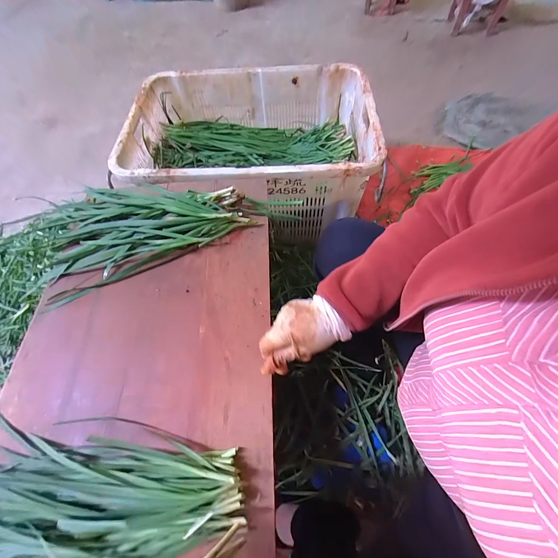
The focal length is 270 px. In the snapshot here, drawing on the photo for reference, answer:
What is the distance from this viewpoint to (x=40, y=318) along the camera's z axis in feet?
1.618

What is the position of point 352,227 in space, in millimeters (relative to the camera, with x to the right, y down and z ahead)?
(125, -87, 466)

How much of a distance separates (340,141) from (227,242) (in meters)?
0.526

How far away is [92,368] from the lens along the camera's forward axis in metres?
0.440

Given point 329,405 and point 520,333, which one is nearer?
point 520,333

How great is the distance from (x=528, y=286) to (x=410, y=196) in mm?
935

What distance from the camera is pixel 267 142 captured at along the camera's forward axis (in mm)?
877

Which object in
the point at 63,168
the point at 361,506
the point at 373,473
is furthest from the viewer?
the point at 63,168

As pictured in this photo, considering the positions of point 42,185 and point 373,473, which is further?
point 42,185

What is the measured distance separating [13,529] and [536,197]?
610 millimetres

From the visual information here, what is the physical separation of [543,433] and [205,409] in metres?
0.366

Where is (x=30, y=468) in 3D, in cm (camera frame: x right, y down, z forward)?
(-33.0, 25.1, 36.4)

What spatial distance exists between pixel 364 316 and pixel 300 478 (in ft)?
1.467

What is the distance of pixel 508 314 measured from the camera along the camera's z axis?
188mm

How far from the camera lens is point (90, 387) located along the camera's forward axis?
1.391 feet

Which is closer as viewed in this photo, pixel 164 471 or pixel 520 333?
pixel 520 333

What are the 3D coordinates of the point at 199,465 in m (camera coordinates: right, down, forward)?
(-0.100, 0.233, 0.342)

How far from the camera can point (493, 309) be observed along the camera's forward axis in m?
0.200

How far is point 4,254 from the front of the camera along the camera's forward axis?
88.0cm

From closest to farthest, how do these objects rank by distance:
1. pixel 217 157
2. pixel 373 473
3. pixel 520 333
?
pixel 520 333
pixel 373 473
pixel 217 157

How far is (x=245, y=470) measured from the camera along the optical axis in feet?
1.184

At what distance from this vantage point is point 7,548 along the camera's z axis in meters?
0.317

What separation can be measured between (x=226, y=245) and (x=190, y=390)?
0.878 feet
